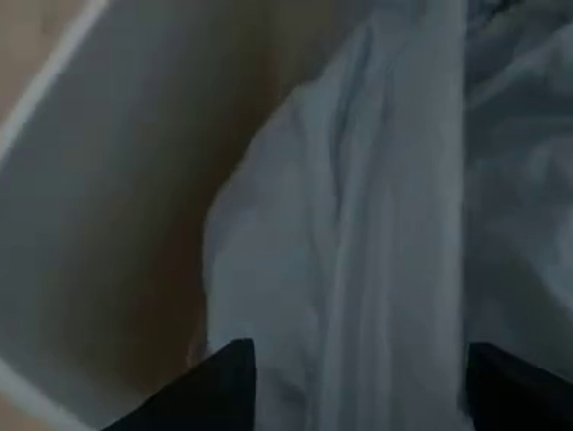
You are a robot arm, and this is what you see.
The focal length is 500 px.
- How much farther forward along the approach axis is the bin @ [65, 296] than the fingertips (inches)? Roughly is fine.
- 2 inches more.
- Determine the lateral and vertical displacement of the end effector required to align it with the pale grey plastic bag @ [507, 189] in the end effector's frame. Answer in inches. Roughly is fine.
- Move the gripper 2 inches to the right and 1 inch up.
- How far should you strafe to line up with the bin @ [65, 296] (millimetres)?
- Maybe 91 millimetres to the left.
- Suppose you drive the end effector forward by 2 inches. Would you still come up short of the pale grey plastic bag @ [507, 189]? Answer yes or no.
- Yes.
